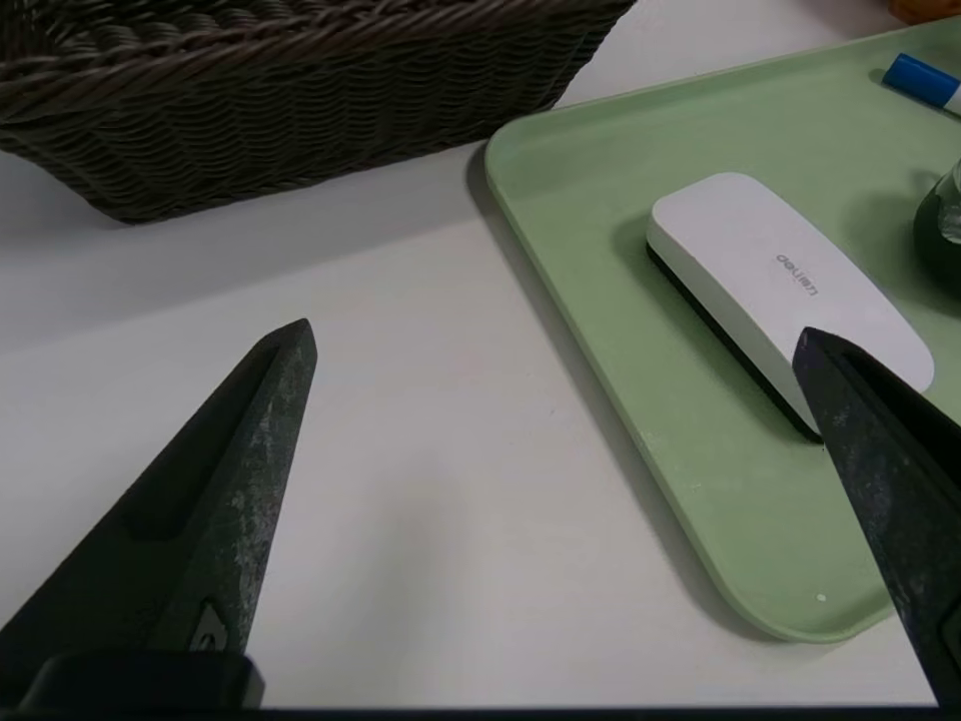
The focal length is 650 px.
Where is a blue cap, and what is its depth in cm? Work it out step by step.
Position in the image: (915, 78)
Edges: (891, 67), (952, 95)
Size in the image = √((952 - 891)² + (95 - 67)²) = 67 px
Actual size ≈ 3.7 cm
Distance = focal length · actual size / size in the image = 650 · 3.7 / 67 = 35.9 cm
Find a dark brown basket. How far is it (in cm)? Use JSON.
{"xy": [189, 106], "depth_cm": 23.0}
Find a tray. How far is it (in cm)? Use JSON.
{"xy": [795, 121], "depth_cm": 36.2}
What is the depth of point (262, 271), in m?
0.286
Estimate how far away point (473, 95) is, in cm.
29.4
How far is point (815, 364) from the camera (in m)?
0.117
